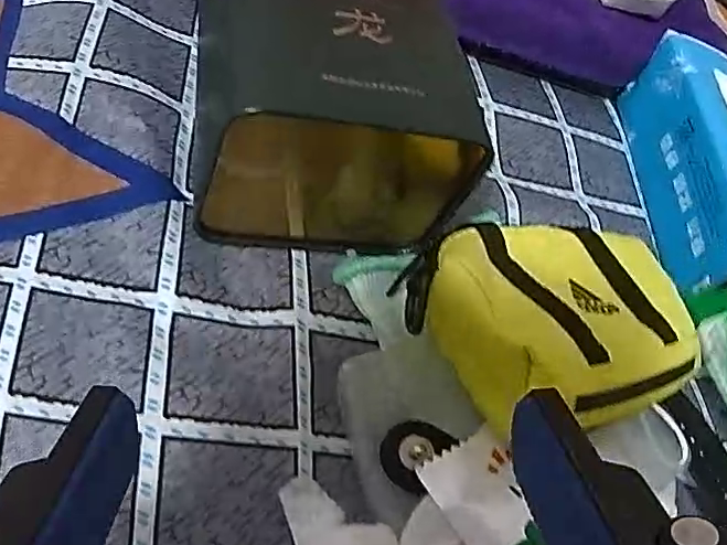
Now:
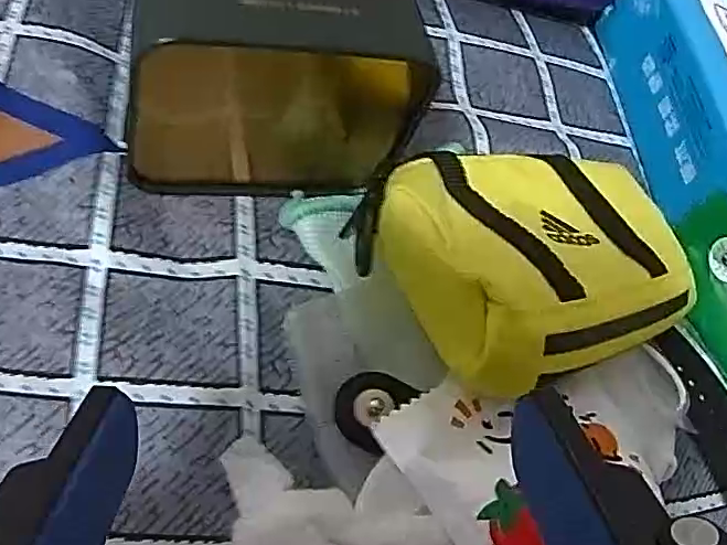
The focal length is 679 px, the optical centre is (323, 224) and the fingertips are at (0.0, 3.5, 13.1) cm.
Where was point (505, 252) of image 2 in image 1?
[543, 320]
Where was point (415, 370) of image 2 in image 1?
[453, 420]
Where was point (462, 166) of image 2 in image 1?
[503, 236]
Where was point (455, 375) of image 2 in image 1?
[490, 427]
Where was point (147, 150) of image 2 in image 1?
[212, 203]
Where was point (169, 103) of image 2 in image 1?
[245, 164]
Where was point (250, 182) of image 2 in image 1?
[304, 238]
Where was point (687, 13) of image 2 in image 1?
[706, 97]
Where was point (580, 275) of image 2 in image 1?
[605, 341]
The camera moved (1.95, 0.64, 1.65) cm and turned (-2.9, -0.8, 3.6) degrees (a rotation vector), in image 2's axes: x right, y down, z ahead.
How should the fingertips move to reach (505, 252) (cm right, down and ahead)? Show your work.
Same point in image 1: (543, 320)
Lens distortion: too large to triangulate
Estimated depth ≈ 16.4 cm
Right of the camera = (x - centre x) × depth / focal length = (505 - 323) × 16.4 / 679 = 4.4 cm
Down from the camera = (y - centre y) × depth / focal length = (252 - 224) × 16.4 / 679 = 0.7 cm
From the fingertips = (right, down, depth) - fingertips = (4.4, 0.7, 16.4) - (0.0, 3.5, 13.1) = (4.4, -2.8, 3.3) cm
Would closing now pinch that exact spot? no
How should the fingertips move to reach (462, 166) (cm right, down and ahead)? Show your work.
Same point in image 1: (503, 236)
Lens distortion: small
With the camera's turn undone = (503, 236) rotated by (2.9, 0.8, -3.6) degrees = (513, 190)
Shift in x = 513 - 462 = 51 px
Pixels from centre = 513 - 323 = 190 px
Depth = (focal length × move right - pixels from centre × move ahead) / shift = (679 × 1.95 - 190 × 1.65) / 51 = (1324.05 - 313.5) / 51 = 1010.55 / 51 = 19.8 cm
Right of the camera = (x - centre x) × depth / focal length = (462 - 323) × 19.8 / 679 = 4.1 cm
Down from the camera = (y - centre y) × depth / focal length = (166 - 224) × 19.8 / 679 = -1.7 cm
From the fingertips = (right, down, depth) - fingertips = (4.1, -1.7, 19.8) - (0.0, 3.5, 13.1) = (4.1, -5.2, 6.7) cm
Would closing now pinch that exact spot? no
